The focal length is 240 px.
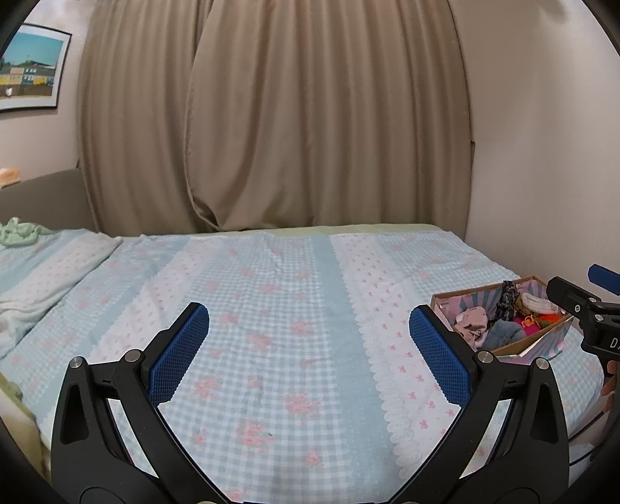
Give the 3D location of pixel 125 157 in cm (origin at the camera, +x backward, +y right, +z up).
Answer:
(-88.1, -94.5, 46.3)

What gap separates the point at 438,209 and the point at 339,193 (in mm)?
510

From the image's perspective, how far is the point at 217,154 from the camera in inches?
34.92

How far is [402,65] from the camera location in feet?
2.68

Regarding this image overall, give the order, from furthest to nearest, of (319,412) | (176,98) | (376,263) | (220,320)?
(176,98) → (376,263) → (220,320) → (319,412)

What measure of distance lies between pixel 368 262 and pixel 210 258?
52.4 cm

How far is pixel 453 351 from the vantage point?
7.1 centimetres

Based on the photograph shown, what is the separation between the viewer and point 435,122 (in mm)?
904

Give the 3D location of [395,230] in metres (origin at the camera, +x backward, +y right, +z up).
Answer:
(-0.968, 0.362, 0.088)

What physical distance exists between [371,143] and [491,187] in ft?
1.94

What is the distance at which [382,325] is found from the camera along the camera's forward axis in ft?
1.57

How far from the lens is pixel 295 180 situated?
101.2cm

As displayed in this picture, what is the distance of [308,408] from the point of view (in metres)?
0.31

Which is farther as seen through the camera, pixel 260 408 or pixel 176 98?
pixel 176 98

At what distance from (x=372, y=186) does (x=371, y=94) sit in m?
0.43

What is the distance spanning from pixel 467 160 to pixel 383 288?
83.4 cm

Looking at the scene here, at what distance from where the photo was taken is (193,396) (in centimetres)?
30.7

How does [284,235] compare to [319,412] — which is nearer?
[319,412]

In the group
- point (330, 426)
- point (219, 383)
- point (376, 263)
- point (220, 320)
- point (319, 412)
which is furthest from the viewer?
point (376, 263)

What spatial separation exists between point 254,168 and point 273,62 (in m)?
0.49

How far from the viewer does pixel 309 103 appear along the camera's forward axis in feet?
2.97

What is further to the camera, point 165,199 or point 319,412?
point 165,199

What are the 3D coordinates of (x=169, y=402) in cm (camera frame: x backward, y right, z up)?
(-28.5, -22.7, -25.1)
